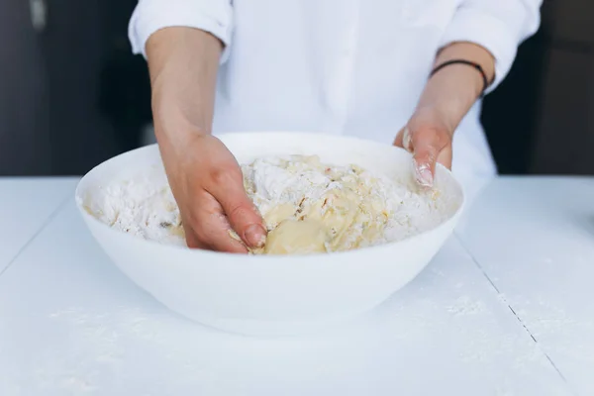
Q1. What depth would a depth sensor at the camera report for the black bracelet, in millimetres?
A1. 1166

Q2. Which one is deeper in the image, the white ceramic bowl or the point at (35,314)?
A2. point at (35,314)

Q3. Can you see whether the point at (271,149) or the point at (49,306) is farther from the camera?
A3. point at (271,149)

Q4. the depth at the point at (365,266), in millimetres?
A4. 773

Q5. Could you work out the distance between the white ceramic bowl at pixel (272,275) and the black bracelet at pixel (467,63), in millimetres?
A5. 513

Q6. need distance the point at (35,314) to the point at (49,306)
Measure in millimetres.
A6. 17

